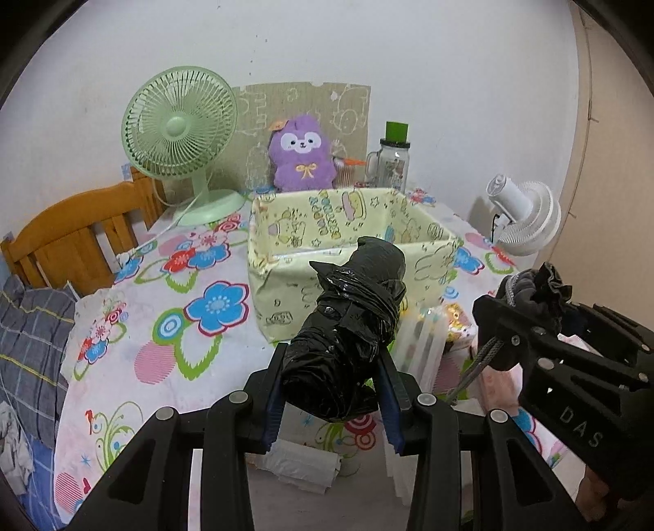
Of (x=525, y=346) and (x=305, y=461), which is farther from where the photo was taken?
(x=305, y=461)

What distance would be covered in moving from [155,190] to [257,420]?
2.179 feet

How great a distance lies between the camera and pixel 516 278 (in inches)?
4.50

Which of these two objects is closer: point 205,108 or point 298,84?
point 205,108

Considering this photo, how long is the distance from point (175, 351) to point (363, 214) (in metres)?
0.293

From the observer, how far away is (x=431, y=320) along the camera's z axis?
23.4cm

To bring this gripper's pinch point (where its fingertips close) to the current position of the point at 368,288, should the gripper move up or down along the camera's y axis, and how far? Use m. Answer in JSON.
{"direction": "up", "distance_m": 0.033}

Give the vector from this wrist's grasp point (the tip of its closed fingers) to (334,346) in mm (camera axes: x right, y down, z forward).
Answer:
(2, -11, -35)

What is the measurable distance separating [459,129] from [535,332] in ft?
2.617

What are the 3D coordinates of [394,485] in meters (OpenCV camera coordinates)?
(0.049, 0.150, 0.141)

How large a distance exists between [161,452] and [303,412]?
0.159 m

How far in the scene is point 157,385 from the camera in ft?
0.635

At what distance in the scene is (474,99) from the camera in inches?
20.99

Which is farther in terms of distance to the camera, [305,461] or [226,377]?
[226,377]

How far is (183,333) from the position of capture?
247 mm

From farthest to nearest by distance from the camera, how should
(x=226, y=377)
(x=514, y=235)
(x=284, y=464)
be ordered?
(x=514, y=235) > (x=226, y=377) > (x=284, y=464)

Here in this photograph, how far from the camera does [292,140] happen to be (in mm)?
485

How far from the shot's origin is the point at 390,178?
54.0 cm

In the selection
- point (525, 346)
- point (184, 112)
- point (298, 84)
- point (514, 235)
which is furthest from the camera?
point (514, 235)

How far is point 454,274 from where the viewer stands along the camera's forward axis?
340 millimetres

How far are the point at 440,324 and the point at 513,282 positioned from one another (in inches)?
4.88

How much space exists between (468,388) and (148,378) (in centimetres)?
32.2

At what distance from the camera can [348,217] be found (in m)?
0.333

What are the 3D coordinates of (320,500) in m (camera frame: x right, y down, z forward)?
(-0.007, 0.157, 0.133)

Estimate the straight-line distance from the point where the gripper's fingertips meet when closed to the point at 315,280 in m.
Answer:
0.078

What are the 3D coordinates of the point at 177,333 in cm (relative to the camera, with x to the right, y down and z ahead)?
(-17.5, 5.5, 24.7)

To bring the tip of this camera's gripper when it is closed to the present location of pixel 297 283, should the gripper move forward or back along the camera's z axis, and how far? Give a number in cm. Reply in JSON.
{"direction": "forward", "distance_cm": 6.5}
